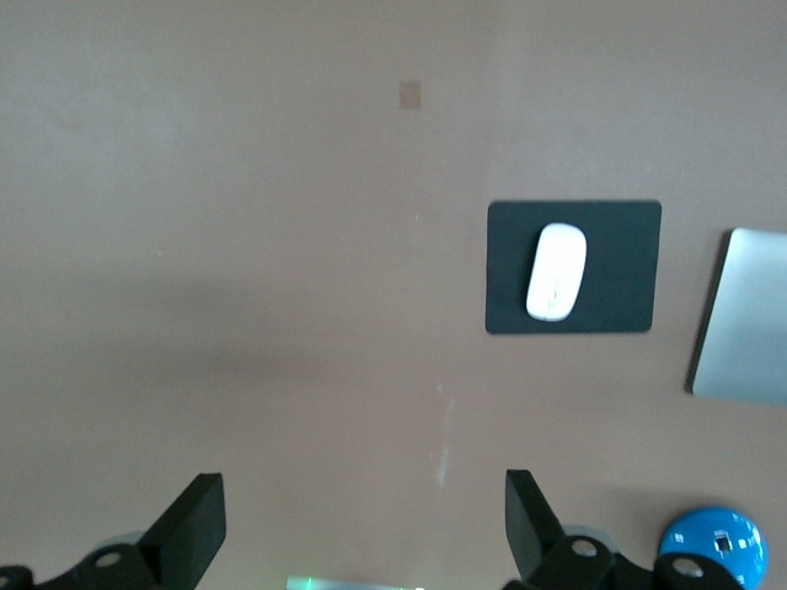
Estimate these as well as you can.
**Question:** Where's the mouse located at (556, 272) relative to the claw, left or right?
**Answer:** Right

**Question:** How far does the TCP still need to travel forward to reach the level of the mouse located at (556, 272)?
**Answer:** 0.398 m

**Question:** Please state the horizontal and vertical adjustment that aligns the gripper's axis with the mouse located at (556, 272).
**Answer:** Right by 0.195 m, up by 0.060 m

